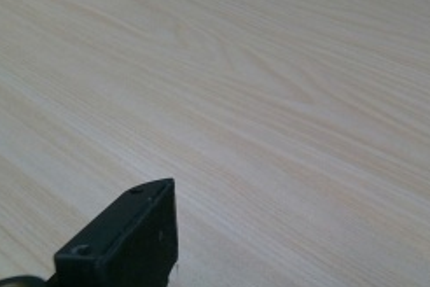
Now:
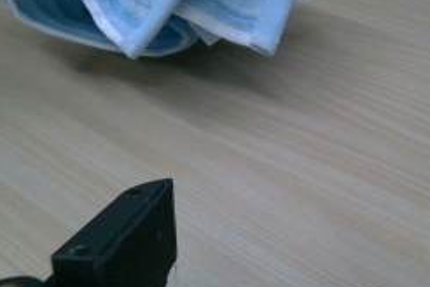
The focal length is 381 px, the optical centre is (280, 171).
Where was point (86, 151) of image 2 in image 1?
[111, 144]
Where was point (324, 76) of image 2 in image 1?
[350, 74]
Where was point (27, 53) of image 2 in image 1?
[49, 41]
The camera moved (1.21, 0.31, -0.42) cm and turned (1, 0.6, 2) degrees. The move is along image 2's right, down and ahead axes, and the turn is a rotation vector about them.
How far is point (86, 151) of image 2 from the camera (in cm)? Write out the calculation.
Same point in image 1: (111, 144)
Lens distortion: small
Without the rotation = (111, 144) rotated by (-1, -0.6, -2) degrees = (106, 157)
Disparity in x = 106 - 86 = 20 px
Pixels from centre = 106 - 280 = -174 px
Depth = (focal length · move right - pixels from centre · move ahead) / disparity = (381 · 1.21 - (-174) · (-0.42)) / 20 = (461.01 - 73.08) / 20 = 387.93 / 20 = 19.4 cm
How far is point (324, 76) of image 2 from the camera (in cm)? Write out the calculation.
Same point in image 1: (350, 74)
Lens distortion: small
Without the rotation = (350, 74) rotated by (-1, -0.6, -2) degrees = (342, 79)
Disparity in x = 342 - 324 = 18 px
Pixels from centre = 342 - 280 = 62 px
Depth = (focal length · move right - pixels from centre · move ahead) / disparity = (381 · 1.21 - 62 · (-0.42)) / 18 = (461.01 - (-26.04)) / 18 = 487.05 / 18 = 27.1 cm
